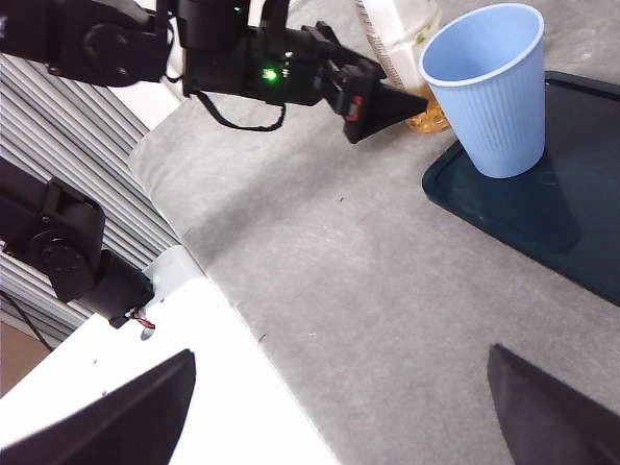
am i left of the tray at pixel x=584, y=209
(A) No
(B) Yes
(B)
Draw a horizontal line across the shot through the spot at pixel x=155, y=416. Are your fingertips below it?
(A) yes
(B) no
(B)
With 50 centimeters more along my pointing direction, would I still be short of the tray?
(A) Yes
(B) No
(B)
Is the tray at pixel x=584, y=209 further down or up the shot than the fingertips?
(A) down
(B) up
(B)
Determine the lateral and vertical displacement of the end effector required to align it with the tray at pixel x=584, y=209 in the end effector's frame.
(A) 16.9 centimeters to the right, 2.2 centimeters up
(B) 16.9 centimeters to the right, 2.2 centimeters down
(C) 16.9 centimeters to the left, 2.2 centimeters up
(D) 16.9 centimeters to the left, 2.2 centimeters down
(B)
